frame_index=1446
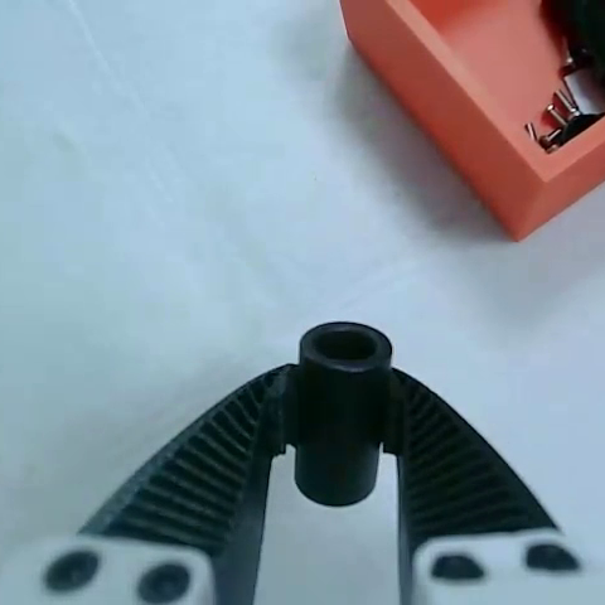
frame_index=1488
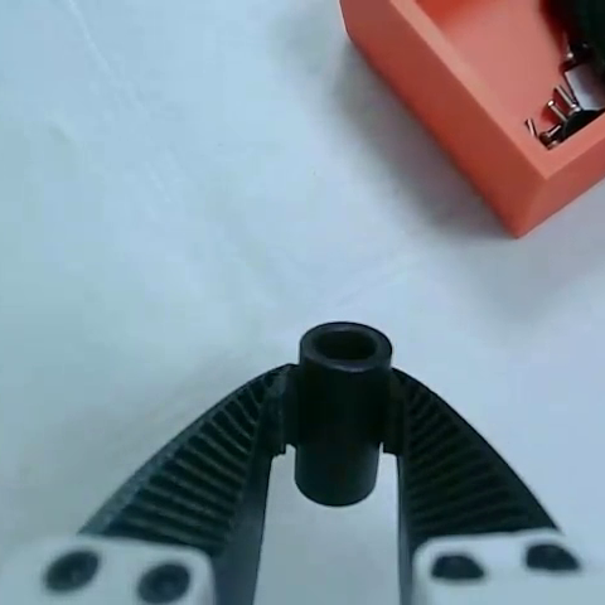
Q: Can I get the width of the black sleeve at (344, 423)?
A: about 2.1 cm
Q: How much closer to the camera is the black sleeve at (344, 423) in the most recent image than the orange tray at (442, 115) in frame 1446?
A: 5.6 cm
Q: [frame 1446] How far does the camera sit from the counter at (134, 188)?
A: about 21.6 cm
